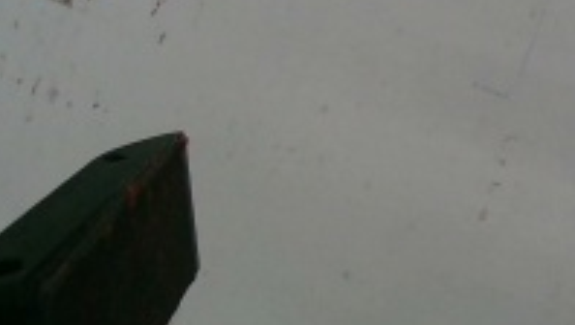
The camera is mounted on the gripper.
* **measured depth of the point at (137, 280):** 0.084 metres
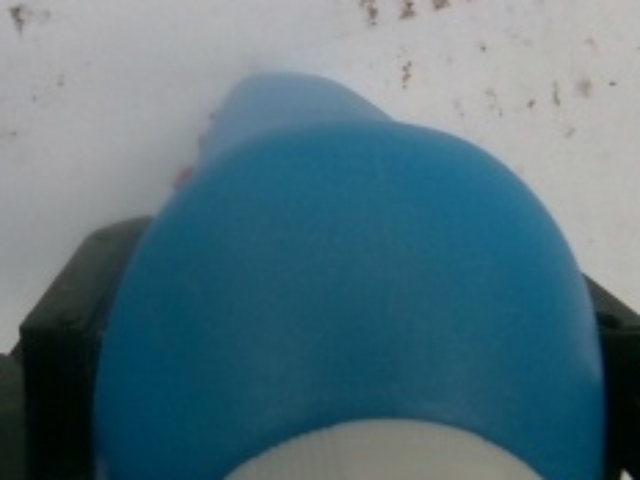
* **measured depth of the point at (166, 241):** 0.072 metres
